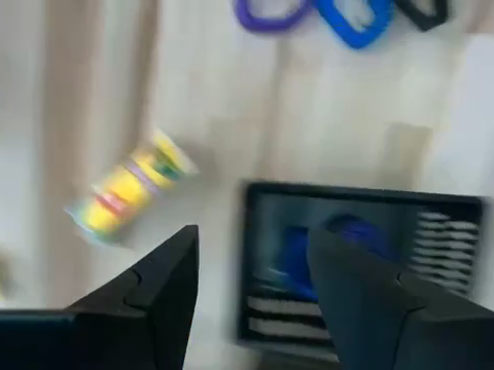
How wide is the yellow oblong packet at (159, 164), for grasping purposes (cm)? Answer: 3.3 centimeters
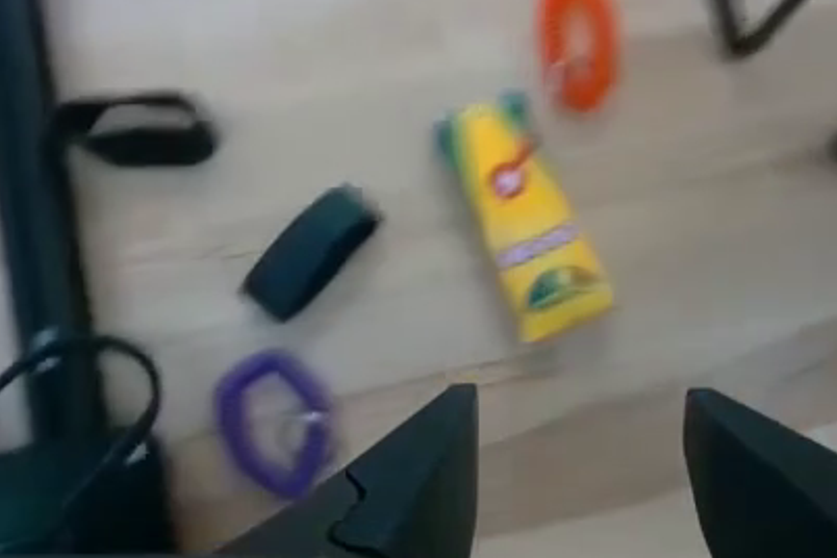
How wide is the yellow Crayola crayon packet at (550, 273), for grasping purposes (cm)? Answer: 3.5 centimeters
